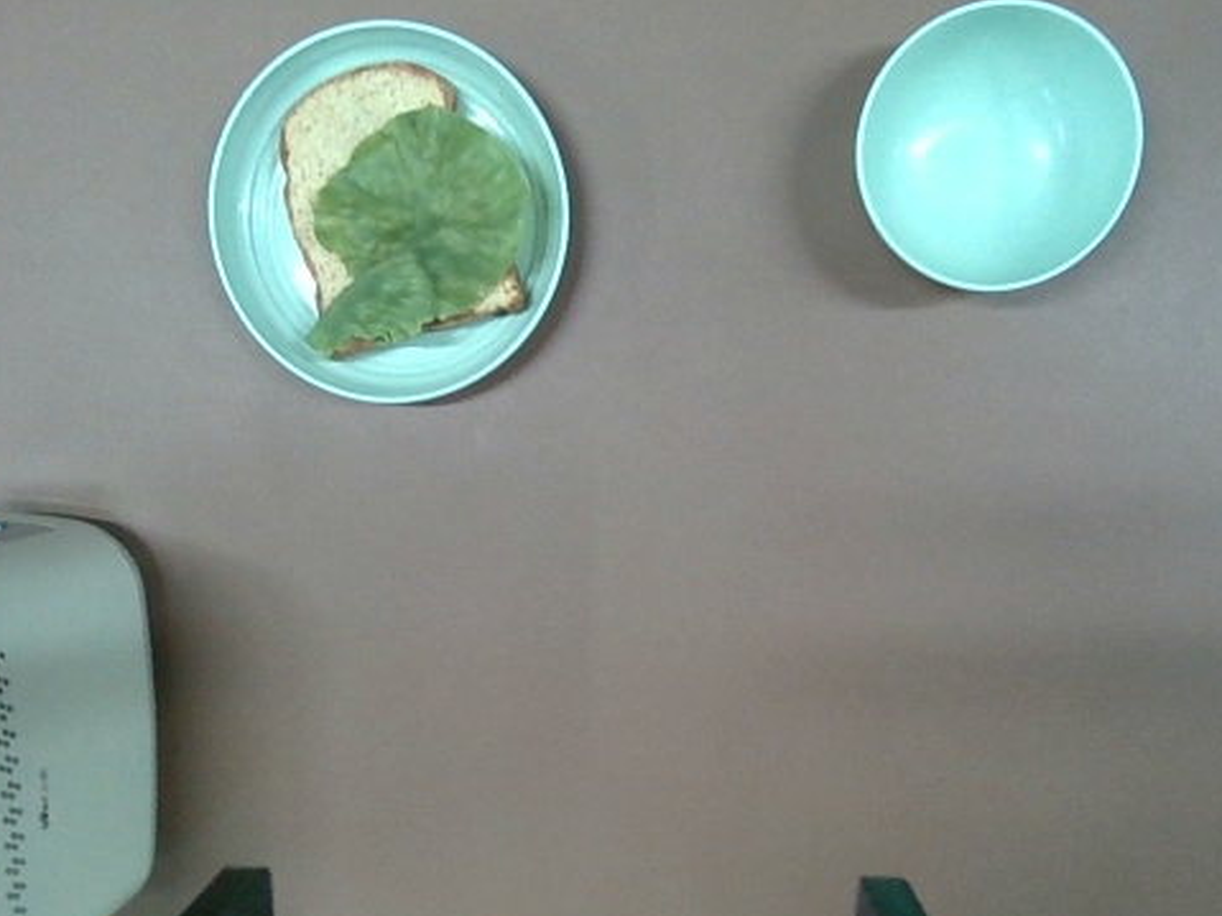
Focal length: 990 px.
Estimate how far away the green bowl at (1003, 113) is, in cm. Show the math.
Real size ~ 13.3 cm
Edge pixels: (858, 144), (1141, 144)
Size in the image = 1141 - 858 = 283 px
Depth = focal length * real size / size in the image = 990 * 13.3 / 283 = 46.5 cm
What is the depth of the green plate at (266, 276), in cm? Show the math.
Real size ~ 20.0 cm
Edge pixels: (390, 21), (390, 401)
Size in the image = 401 - 21 = 380 px
Depth = focal length * real size / size in the image = 990 * 20.0 / 380 = 52.1 cm
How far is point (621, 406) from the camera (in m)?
0.565
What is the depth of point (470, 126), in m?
0.516
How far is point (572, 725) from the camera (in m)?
0.599
